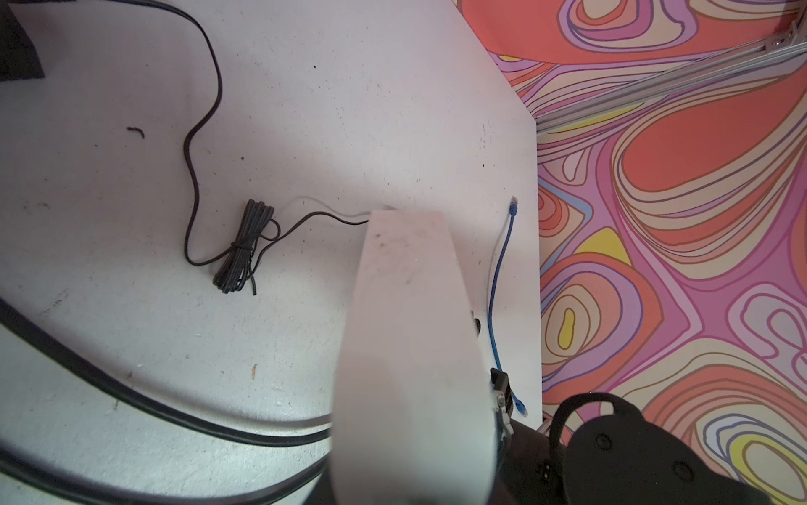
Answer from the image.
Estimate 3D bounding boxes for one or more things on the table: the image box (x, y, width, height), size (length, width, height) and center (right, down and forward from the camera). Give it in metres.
1. bundled black cable: [213, 199, 67, 95]; [0.060, 0.023, 0.016]; [-0.109, -0.003, 0.197] m

